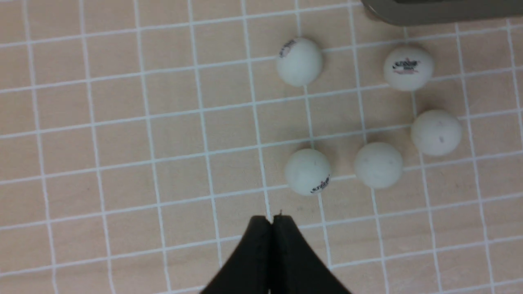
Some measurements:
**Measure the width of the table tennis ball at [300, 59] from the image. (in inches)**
1.5 inches

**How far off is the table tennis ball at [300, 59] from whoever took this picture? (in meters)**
0.297 meters

